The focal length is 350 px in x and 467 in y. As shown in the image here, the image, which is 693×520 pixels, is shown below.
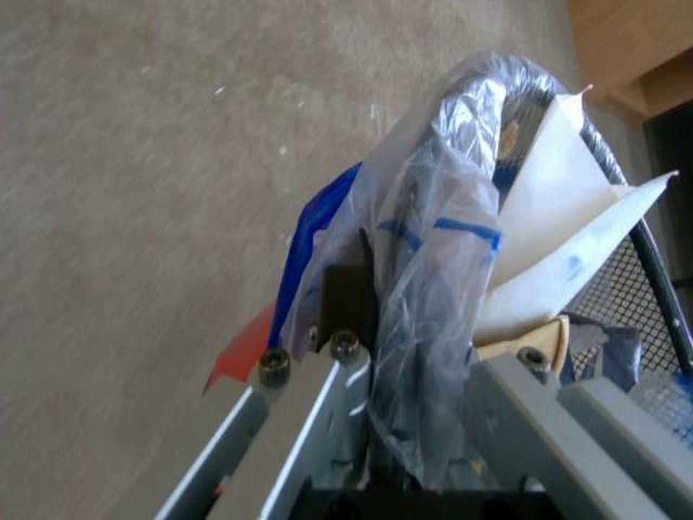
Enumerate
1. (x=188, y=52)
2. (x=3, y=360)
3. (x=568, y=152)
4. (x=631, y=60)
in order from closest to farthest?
1. (x=568, y=152)
2. (x=3, y=360)
3. (x=188, y=52)
4. (x=631, y=60)

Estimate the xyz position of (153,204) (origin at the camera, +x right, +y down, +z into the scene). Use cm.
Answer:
(-22.5, -4.9, 40.5)

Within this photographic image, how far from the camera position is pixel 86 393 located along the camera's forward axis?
13.58 inches

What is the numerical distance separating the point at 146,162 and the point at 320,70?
29.3cm

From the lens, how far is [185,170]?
1.415ft

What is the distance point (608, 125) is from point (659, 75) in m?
0.231

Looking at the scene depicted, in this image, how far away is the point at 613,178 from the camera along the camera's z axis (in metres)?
0.148

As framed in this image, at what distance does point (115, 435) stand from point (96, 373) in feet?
0.168

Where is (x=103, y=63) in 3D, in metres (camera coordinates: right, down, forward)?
(-0.279, -0.169, 0.398)

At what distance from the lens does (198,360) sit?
407mm

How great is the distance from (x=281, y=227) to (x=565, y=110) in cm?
39.9

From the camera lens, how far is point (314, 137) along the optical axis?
0.547m

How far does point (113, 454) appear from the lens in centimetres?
35.0

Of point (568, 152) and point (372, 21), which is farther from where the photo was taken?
point (372, 21)

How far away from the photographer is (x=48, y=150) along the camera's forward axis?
0.357 m

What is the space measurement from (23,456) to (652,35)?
1542 millimetres

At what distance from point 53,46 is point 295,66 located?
0.298m

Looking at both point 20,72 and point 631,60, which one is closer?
point 20,72

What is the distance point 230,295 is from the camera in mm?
440

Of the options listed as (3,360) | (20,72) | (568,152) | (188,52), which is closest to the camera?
(568,152)

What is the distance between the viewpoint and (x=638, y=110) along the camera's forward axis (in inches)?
50.83

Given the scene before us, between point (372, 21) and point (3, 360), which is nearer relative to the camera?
point (3, 360)

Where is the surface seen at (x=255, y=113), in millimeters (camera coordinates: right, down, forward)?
(-130, -155, 497)
